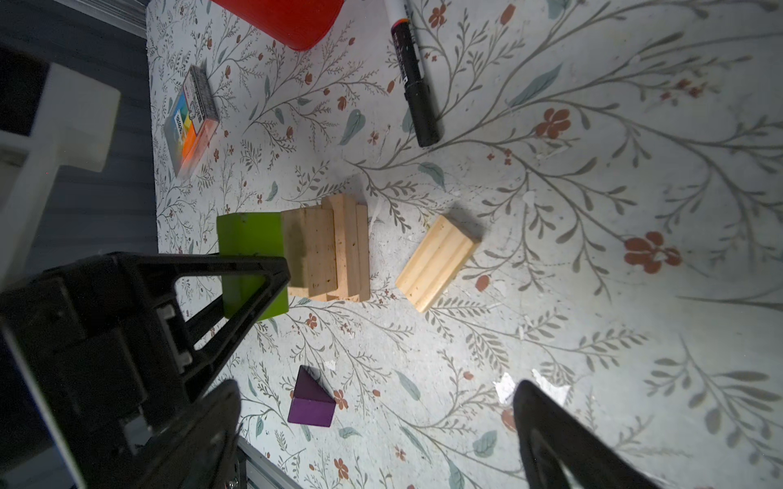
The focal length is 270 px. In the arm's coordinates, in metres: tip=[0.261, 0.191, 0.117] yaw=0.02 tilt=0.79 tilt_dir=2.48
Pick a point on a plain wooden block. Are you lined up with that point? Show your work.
Plain wooden block: pixel (447, 247)
Going straight down, the gripper lands at: (476, 319)
Offset right in the picture ~ -0.013 m
Offset up in the picture ~ 0.045 m
Picture right, in the arm's axes = (cos(yaw), sin(yaw)) = (cos(0.02), sin(0.02)) = (1.000, 0.020)
Picture up, in the arm's axes = (-sin(yaw), cos(yaw)) = (-0.020, 1.000)
Move = offset right * picture right + offset up * picture up = -0.013 * (1.000, 0.020) + 0.045 * (-0.020, 1.000) = (-0.014, 0.045) m
New position = tip + move = (0.261, 0.191) + (-0.014, 0.045) = (0.247, 0.236) m
Distance to move = sqrt((-0.014)**2 + 0.045**2) = 0.047 m
Lined up (within 0.02 m)? 0.047 >= 0.02, so no
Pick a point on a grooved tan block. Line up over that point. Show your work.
Grooved tan block: pixel (341, 202)
Going straight down, the gripper lands at: (476, 319)
Offset right in the picture ~ -0.092 m
Offset up in the picture ~ 0.076 m
Picture right, in the arm's axes = (cos(yaw), sin(yaw)) = (cos(0.02), sin(0.02)) = (1.000, 0.020)
Picture up, in the arm's axes = (-sin(yaw), cos(yaw)) = (-0.020, 1.000)
Move = offset right * picture right + offset up * picture up = -0.092 * (1.000, 0.020) + 0.076 * (-0.020, 1.000) = (-0.094, 0.074) m
New position = tip + move = (0.261, 0.191) + (-0.094, 0.074) = (0.167, 0.265) m
Distance to move = sqrt((-0.094)**2 + 0.074**2) = 0.120 m
Already lined up (within 0.02 m)? 0.120 >= 0.02, so no
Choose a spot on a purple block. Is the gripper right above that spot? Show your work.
Purple block: pixel (314, 404)
Going straight down, the gripper lands at: (476, 319)
Offset right in the picture ~ -0.147 m
Offset up in the picture ~ -0.097 m
Picture right, in the arm's axes = (cos(yaw), sin(yaw)) = (cos(0.02), sin(0.02)) = (1.000, 0.020)
Picture up, in the arm's axes = (-sin(yaw), cos(yaw)) = (-0.020, 1.000)
Move = offset right * picture right + offset up * picture up = -0.147 * (1.000, 0.020) + (-0.097) * (-0.020, 1.000) = (-0.145, -0.100) m
New position = tip + move = (0.261, 0.191) + (-0.145, -0.100) = (0.116, 0.091) m
Distance to move = sqrt((-0.145)**2 + (-0.100)**2) = 0.176 m
Lined up (within 0.02 m)? 0.176 >= 0.02, so no
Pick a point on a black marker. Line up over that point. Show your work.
Black marker: pixel (417, 90)
Going straight down, the gripper lands at: (476, 319)
Offset right in the picture ~ -0.032 m
Offset up in the picture ~ 0.144 m
Picture right, in the arm's axes = (cos(yaw), sin(yaw)) = (cos(0.02), sin(0.02)) = (1.000, 0.020)
Picture up, in the arm's axes = (-sin(yaw), cos(yaw)) = (-0.020, 1.000)
Move = offset right * picture right + offset up * picture up = -0.032 * (1.000, 0.020) + 0.144 * (-0.020, 1.000) = (-0.035, 0.143) m
New position = tip + move = (0.261, 0.191) + (-0.035, 0.143) = (0.226, 0.334) m
Distance to move = sqrt((-0.035)**2 + 0.143**2) = 0.147 m
Already lined up (within 0.02 m)? 0.147 >= 0.02, so no
